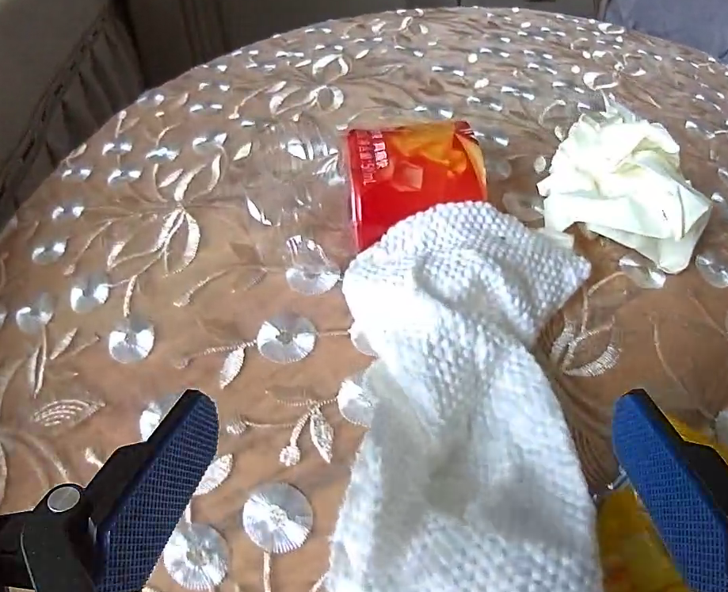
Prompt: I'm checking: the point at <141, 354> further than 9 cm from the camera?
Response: yes

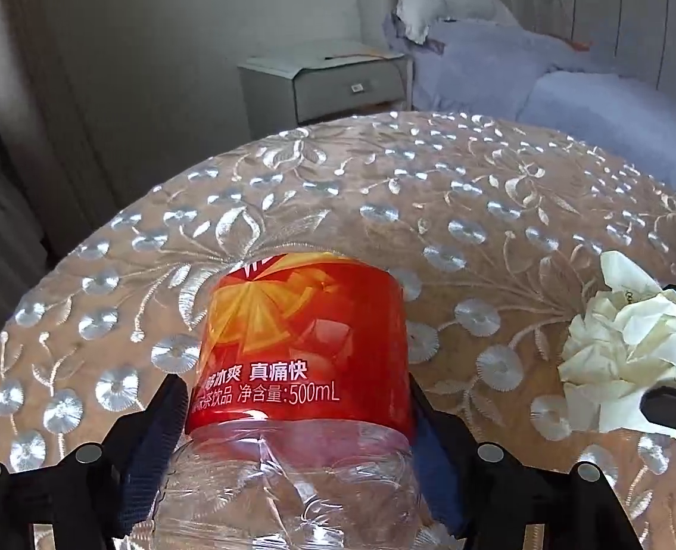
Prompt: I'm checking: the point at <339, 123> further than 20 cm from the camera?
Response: yes

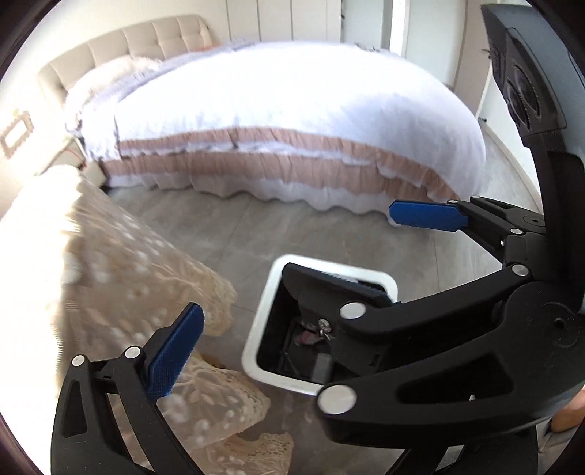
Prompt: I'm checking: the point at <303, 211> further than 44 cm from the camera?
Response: yes

